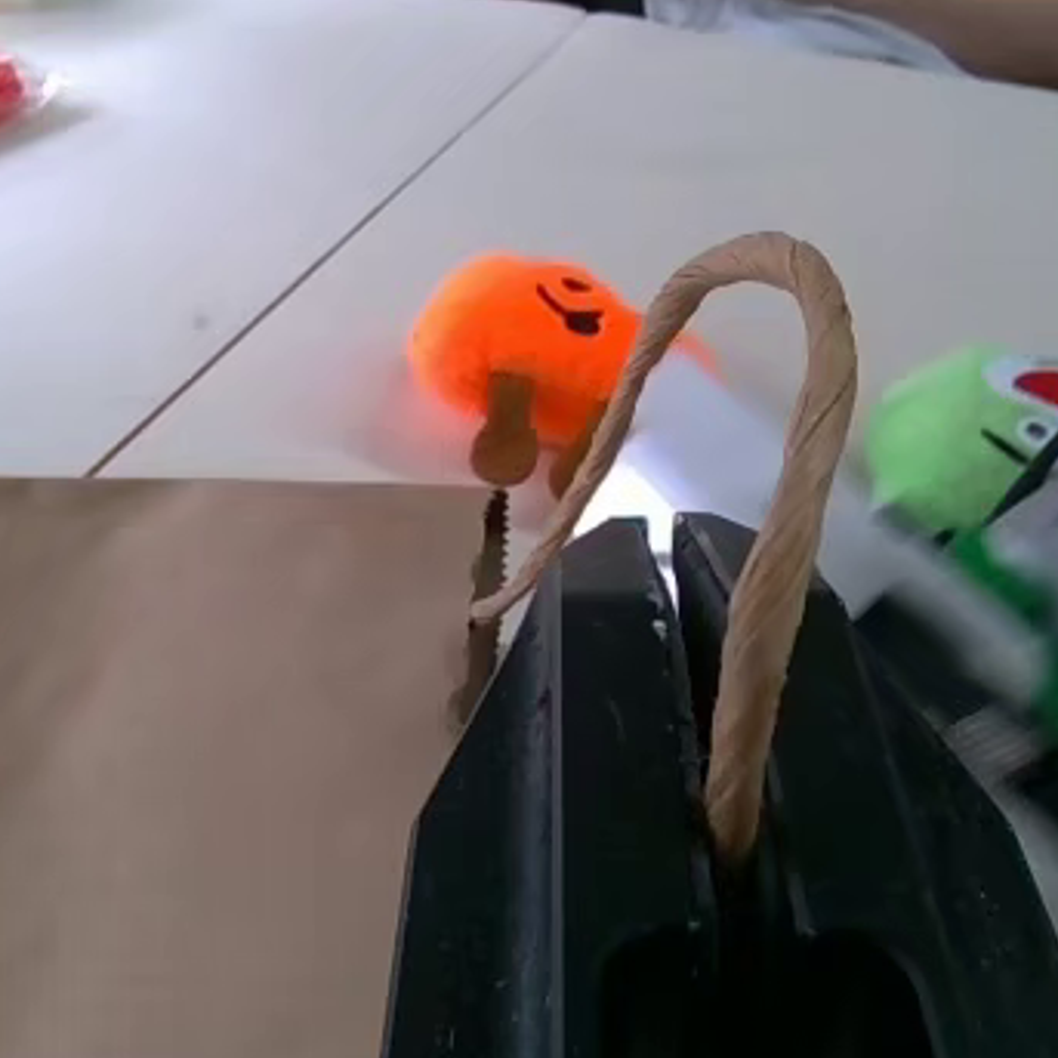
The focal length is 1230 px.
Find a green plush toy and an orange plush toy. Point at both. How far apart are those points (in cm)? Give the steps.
Green plush toy: at (963, 424), depth ≈ 31.7 cm
Orange plush toy: at (519, 340), depth ≈ 34.3 cm
Difference across the image ≈ 11.8 cm
Depth difference = 34.3 - 31.7 = 2.6 cm
Straight-line distance = sqrt(difference across the image^2 + depth difference^2) = sqrt(11.8^2 + 2.6^2) = 12.1 cm
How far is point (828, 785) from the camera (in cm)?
6.2
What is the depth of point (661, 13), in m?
1.046
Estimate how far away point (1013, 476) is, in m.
0.307
